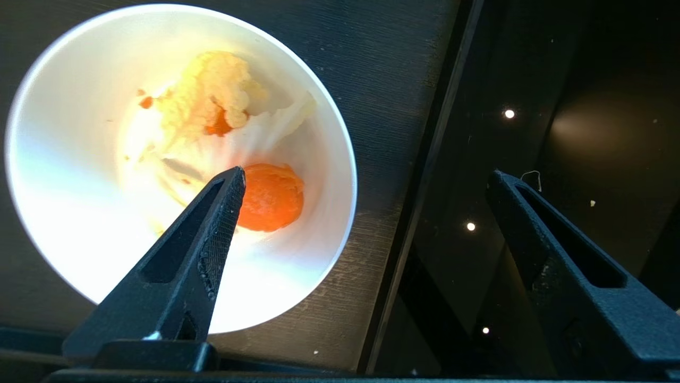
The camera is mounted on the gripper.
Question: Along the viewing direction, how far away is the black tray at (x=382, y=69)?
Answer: That's 15 cm.

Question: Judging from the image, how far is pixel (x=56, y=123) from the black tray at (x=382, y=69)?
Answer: The distance is about 13 cm.

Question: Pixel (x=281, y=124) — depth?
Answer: 15 cm or so.

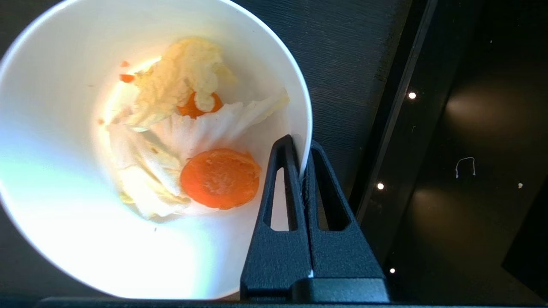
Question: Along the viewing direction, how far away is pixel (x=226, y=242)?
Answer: That's 15 cm.

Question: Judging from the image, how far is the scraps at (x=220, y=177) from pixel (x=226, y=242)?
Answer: The distance is about 4 cm.

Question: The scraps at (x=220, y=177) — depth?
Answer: 15 cm or so.

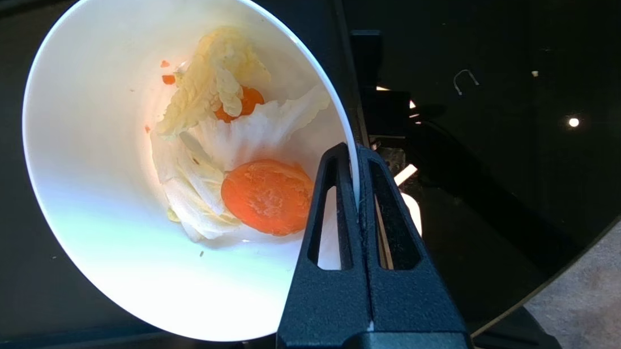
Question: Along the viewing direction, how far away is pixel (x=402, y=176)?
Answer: That's 23 cm.

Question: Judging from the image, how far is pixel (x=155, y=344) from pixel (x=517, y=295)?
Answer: The distance is about 28 cm.

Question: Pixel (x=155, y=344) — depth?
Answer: 30 cm or so.

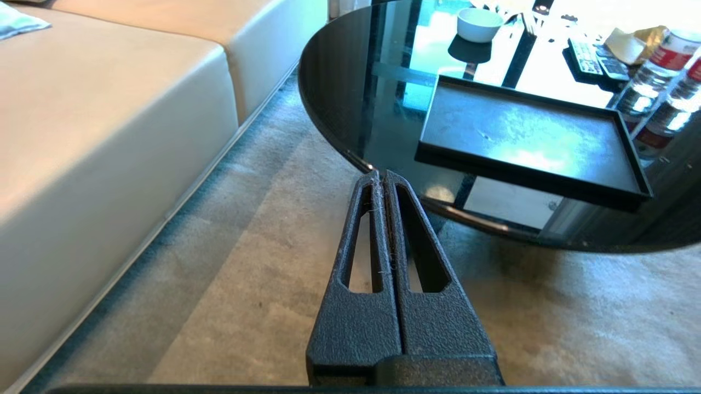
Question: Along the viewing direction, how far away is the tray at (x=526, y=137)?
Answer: That's 62 cm.

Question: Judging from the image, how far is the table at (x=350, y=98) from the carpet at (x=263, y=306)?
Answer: The distance is about 52 cm.

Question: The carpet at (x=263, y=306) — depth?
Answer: 85 cm or so.

